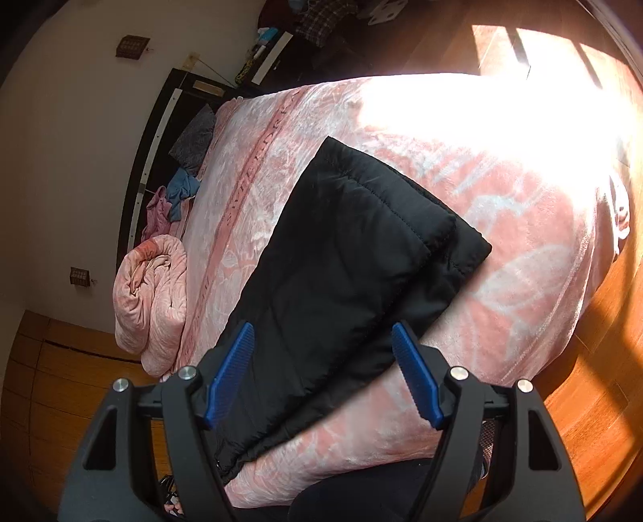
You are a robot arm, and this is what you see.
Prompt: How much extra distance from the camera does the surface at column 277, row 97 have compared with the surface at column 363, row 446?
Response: The surface at column 277, row 97 is 16.7 inches farther back.

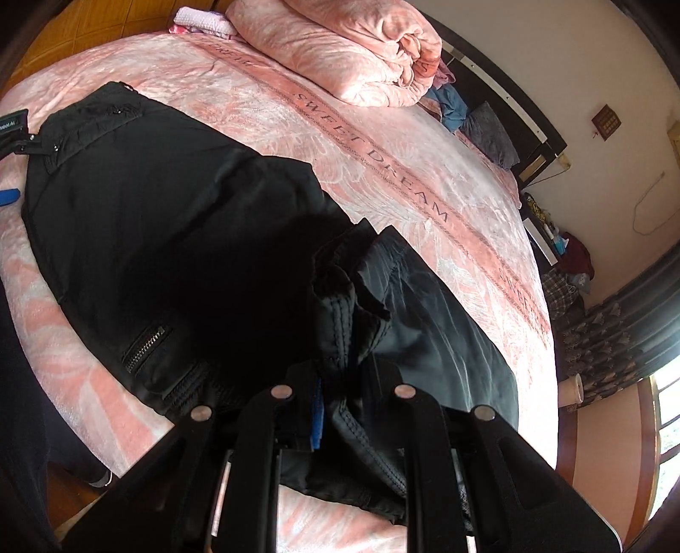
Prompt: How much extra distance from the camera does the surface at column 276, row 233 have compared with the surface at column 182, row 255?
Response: The surface at column 276, row 233 is 1.9 inches farther back.

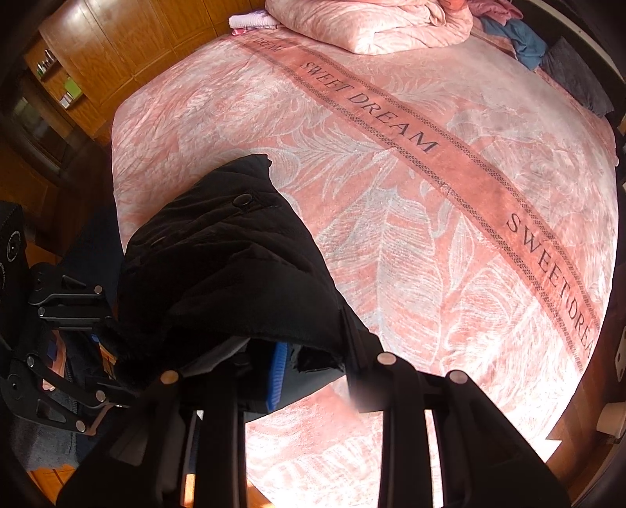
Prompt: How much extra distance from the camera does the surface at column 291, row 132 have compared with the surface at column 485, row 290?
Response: The surface at column 291, row 132 is 5.0 inches farther back.

